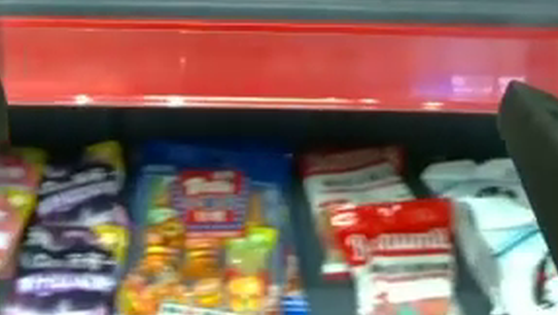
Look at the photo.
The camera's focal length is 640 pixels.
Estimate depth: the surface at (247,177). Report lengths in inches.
27.4 in

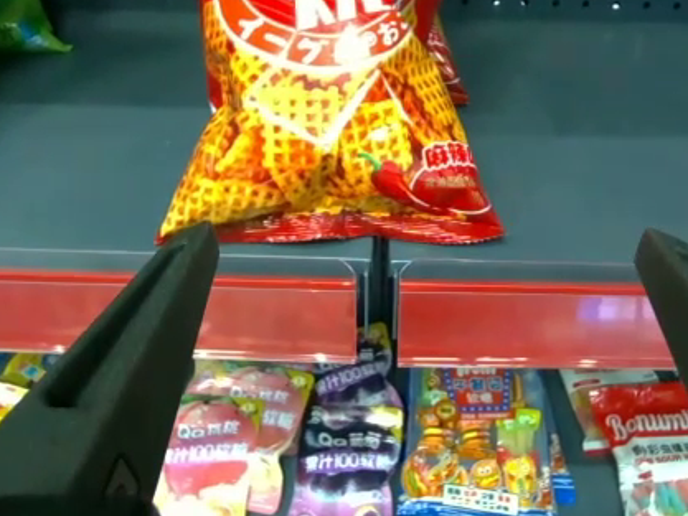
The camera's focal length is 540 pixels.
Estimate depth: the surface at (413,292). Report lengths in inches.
9.2 in

